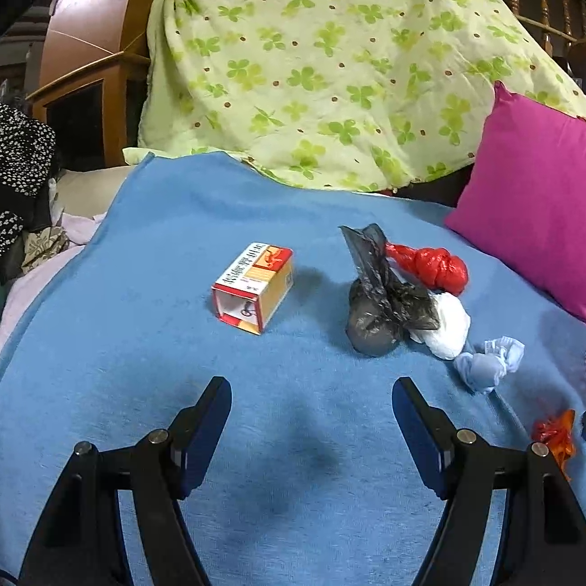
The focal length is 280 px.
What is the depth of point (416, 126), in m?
0.662
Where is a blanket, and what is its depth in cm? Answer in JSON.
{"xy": [313, 493], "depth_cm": 14.6}
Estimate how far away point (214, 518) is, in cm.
12.5
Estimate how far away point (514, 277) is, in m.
0.382
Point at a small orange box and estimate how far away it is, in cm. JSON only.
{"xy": [254, 286], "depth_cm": 23.6}
